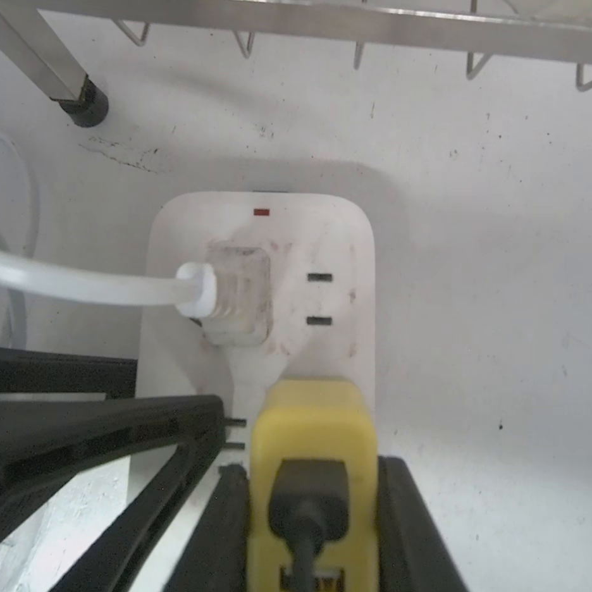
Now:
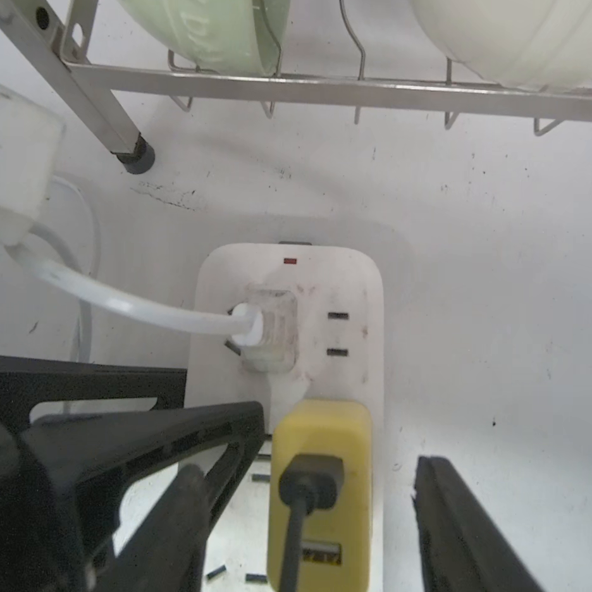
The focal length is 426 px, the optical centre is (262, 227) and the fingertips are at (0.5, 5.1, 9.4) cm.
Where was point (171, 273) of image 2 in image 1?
[127, 248]
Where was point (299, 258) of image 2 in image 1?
[272, 208]
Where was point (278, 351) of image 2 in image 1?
[245, 322]
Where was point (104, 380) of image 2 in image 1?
[31, 369]
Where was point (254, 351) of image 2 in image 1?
[214, 323]
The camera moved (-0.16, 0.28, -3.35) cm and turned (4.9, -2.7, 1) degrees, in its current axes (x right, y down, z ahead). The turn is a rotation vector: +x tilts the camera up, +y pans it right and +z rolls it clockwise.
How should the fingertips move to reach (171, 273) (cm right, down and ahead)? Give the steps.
Same point in image 1: (127, 248)
Lens distortion: small
Corrected for the turn = (127, 248) rotated by (-4.9, 2.7, -1) degrees = (148, 286)
Disparity in x = 148 − 171 = -23 px
Pixels from centre = 148 − 262 = -114 px
Depth = (focal length × move right − pixels from centre × move ahead) ÷ disparity = (426 × (-0.16) − (-114) × (-3.35)) ÷ (-23) = (-68.16 − 381.9) ÷ (-23) = -450.06 ÷ (-23) = 19.6 cm
Right of the camera = (x − centre x) × depth ÷ focal length = (171 − 262) × 19.6 ÷ 426 = -4.2 cm
Down from the camera = (y − centre y) × depth ÷ focal length = (273 − 227) × 19.6 ÷ 426 = 2.1 cm
From the fingertips = (right, down, depth) − fingertips = (-4.2, 2.1, 19.6) − (0.5, 5.1, 9.4) = (-4.7, -3.0, 10.2) cm
If I closed now, would that point be between the fingertips? no
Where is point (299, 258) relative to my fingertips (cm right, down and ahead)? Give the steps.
Same point in image 1: (272, 208)
Lens distortion: small, but non-square pixels can throw off triangulation
Depth by eye ≈ 18.5 cm
Right of the camera = (x − centre x) × depth ÷ focal length = (299 − 262) × 18.5 ÷ 426 = 1.6 cm
Down from the camera = (y − centre y) × depth ÷ focal length = (258 − 227) × 18.5 ÷ 426 = 1.3 cm
From the fingertips = (right, down, depth) − fingertips = (1.6, 1.3, 18.5) − (0.5, 5.1, 9.4) = (1.1, -3.8, 9.1) cm
If I closed now, would that point be between the fingertips? no
